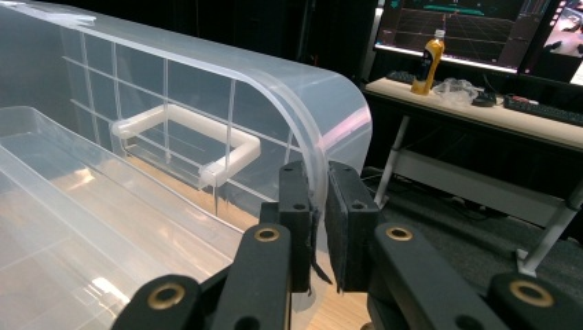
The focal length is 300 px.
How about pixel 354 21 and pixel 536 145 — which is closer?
pixel 536 145

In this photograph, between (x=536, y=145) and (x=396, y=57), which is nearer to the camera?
(x=536, y=145)

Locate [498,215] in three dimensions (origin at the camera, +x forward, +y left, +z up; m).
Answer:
(1.786, -1.248, -0.303)

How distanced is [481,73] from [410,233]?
1.49 meters

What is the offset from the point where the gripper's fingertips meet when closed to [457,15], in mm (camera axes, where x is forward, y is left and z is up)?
(1109, -676, 621)

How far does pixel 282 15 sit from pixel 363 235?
1.54m

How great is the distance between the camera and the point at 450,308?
50mm

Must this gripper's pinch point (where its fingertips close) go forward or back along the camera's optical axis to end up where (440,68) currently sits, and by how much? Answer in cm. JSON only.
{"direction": "forward", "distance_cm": 121.5}

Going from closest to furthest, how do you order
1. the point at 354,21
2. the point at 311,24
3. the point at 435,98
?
the point at 435,98 → the point at 354,21 → the point at 311,24

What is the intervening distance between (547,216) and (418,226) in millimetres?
558

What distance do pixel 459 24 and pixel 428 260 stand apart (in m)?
1.48

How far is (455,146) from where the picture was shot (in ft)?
5.46

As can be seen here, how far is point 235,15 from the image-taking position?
1.49 metres

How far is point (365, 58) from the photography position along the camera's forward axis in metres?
1.49

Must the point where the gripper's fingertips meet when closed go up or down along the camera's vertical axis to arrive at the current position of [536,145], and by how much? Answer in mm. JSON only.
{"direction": "up", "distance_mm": 61}

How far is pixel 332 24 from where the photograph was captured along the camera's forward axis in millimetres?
1699

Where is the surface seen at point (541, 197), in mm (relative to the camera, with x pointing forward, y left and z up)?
(1320, -1114, -145)

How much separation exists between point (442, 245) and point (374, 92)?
972 millimetres

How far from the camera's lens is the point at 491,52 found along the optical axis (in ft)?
4.00

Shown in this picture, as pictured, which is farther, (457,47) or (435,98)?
(457,47)

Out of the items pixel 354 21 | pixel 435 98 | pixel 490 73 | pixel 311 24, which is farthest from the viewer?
pixel 311 24

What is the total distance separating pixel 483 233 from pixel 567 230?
46.1 cm

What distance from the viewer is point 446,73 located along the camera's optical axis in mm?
1324

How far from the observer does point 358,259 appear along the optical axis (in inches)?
3.11

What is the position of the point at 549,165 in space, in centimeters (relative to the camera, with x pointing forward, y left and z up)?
(157.1, -136.9, -0.5)

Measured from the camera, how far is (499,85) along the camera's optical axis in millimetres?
1278

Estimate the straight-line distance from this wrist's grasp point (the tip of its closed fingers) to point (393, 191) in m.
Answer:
1.94
